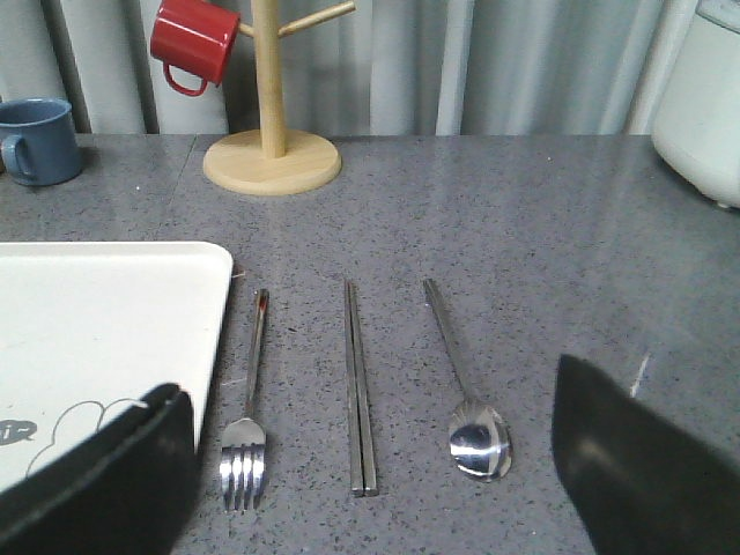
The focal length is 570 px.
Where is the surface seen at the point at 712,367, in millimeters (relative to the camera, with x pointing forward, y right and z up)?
(400, 241, -72)

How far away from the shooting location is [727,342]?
1.386 feet

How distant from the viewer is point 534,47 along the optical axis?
0.681 meters

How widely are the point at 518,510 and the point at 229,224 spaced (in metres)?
0.348

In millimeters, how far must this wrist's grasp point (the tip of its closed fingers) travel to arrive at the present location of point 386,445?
233

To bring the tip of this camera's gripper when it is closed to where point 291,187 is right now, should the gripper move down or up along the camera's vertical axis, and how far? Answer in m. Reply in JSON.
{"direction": "up", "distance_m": 0.110}

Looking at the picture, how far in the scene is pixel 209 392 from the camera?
1.197 ft

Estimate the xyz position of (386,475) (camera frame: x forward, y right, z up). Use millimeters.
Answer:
(321, 11, -119)

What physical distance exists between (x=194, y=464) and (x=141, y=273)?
0.378 meters

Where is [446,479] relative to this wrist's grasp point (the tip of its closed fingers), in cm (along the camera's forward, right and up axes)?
(20.4, 4.2, -8.9)

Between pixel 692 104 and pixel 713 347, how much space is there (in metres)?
0.287

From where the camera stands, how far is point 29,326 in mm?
405

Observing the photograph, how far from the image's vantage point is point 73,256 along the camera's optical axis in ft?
1.540

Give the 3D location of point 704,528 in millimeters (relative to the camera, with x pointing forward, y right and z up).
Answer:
(67, 40, -31)

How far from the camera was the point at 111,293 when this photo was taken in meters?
0.438

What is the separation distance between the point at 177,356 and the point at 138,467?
313mm

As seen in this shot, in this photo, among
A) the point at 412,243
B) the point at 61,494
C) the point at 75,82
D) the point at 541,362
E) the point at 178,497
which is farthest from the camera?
the point at 75,82

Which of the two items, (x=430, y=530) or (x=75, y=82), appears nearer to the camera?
(x=430, y=530)

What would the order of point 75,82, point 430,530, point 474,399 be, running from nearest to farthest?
point 430,530
point 474,399
point 75,82

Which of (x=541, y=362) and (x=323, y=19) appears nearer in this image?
(x=541, y=362)

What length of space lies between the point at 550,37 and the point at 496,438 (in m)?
0.519

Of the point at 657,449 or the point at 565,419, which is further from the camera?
the point at 565,419

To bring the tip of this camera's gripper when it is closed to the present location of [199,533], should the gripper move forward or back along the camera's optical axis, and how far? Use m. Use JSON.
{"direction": "forward", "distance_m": 0.173}

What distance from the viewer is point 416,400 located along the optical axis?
365 mm

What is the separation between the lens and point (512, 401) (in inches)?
14.51

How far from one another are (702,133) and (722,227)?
9.5 cm

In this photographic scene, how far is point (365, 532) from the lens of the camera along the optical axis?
0.962 ft
